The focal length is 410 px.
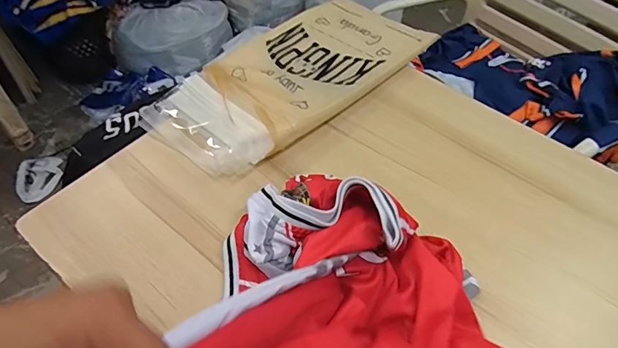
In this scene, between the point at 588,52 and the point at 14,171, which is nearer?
the point at 588,52

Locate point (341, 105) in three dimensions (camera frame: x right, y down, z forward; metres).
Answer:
(0.048, -0.101, 0.629)

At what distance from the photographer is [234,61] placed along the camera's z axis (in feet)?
2.221

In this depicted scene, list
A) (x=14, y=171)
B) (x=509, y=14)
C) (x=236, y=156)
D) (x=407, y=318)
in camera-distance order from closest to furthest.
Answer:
(x=407, y=318), (x=236, y=156), (x=509, y=14), (x=14, y=171)

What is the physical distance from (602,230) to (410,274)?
286 mm

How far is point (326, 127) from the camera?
0.619m

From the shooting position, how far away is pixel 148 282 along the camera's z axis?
0.473 m

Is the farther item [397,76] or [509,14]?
[509,14]

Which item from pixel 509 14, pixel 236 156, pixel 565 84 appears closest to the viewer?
pixel 236 156

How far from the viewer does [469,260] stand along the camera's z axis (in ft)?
1.619

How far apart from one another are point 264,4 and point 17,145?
1.134 meters

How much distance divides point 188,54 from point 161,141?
126.6cm

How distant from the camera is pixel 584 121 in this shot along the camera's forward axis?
840 millimetres

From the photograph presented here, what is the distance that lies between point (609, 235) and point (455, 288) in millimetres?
254

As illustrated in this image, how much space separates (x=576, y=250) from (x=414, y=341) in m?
0.267

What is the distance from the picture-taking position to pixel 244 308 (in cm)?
30.3

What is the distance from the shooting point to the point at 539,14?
0.994m

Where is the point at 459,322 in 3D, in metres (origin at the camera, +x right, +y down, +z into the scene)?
(0.157, 0.155, 0.412)

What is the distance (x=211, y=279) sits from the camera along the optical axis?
478mm

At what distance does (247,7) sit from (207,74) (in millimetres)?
1359

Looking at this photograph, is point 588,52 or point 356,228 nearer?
point 356,228

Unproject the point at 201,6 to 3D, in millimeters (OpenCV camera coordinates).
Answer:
(-446, -687, 1773)

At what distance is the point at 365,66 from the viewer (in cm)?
66.6
